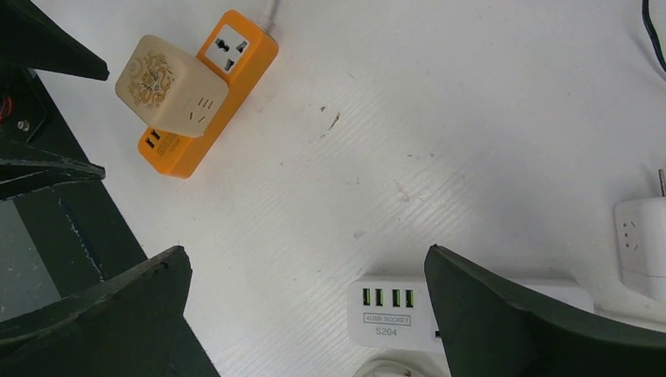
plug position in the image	(168,86)
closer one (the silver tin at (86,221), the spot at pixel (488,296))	silver tin not found
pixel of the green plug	not found
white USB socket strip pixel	(397,317)
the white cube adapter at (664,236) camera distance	22 centimeters
